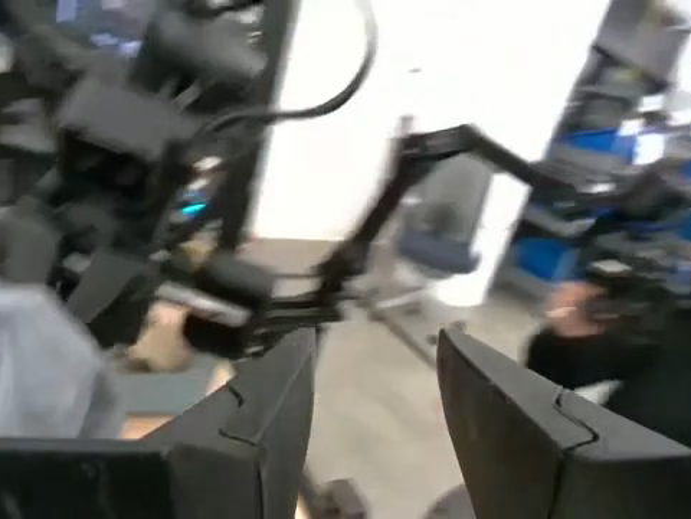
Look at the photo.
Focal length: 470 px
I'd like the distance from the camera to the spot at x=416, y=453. about 1.94 metres
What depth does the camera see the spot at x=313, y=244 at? about 3.83 metres
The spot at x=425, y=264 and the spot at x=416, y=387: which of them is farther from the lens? the spot at x=425, y=264
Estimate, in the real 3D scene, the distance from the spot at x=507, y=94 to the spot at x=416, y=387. about 2.28 metres
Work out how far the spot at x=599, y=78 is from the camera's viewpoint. about 3.80 metres
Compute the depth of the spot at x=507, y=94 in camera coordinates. about 3.45 metres
